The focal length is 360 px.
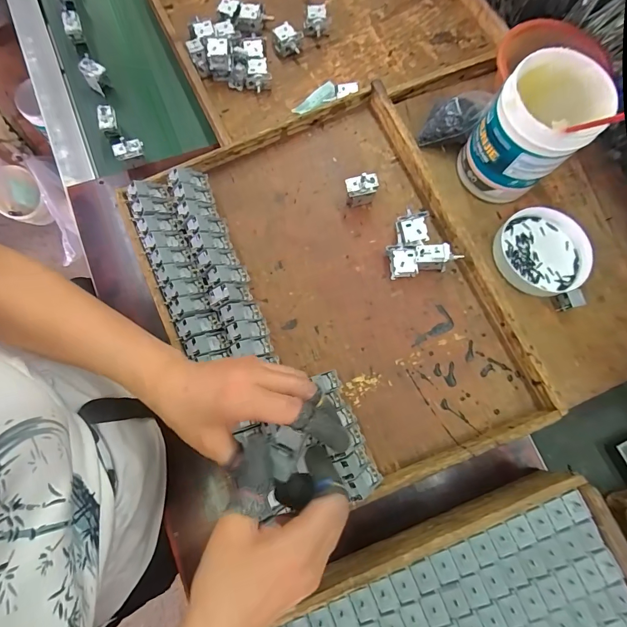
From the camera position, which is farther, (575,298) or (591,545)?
(575,298)

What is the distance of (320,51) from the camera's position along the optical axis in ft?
2.008

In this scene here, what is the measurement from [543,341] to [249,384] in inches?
16.58

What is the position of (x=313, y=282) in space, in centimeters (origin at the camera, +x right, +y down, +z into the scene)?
(-0.3, -4.1, 49.4)

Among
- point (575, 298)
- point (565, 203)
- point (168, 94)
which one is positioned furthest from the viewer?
point (168, 94)

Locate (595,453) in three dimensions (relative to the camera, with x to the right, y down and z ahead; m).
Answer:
(0.372, 0.188, 0.502)

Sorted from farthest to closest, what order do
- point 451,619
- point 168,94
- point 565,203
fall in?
point 168,94
point 565,203
point 451,619

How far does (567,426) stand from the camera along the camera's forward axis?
0.519 m

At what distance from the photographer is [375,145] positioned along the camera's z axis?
52.6 cm

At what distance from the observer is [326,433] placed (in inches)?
10.31

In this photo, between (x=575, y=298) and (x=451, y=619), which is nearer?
(x=451, y=619)

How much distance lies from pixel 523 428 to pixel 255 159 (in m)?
0.489

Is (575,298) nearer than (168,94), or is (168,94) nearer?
(575,298)

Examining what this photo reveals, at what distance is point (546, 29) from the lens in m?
0.548

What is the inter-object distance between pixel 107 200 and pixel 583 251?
0.681 metres

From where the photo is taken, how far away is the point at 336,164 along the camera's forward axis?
0.526 m

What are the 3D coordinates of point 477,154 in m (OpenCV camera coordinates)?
(0.211, -0.206, 0.503)

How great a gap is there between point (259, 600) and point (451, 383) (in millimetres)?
332

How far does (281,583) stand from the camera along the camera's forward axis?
0.731 feet

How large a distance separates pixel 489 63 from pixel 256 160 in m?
0.380

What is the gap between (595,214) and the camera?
556 millimetres

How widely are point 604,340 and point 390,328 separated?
0.928 ft

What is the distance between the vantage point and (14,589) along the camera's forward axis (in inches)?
6.77
